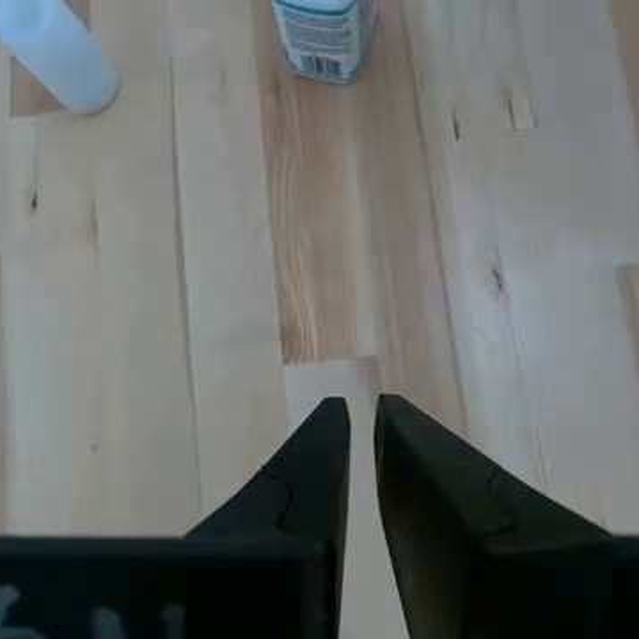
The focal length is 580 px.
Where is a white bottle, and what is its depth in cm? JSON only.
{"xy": [325, 27], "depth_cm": 24.1}
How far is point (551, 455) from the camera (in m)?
0.246
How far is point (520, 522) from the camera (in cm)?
6.1
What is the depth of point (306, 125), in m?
0.281
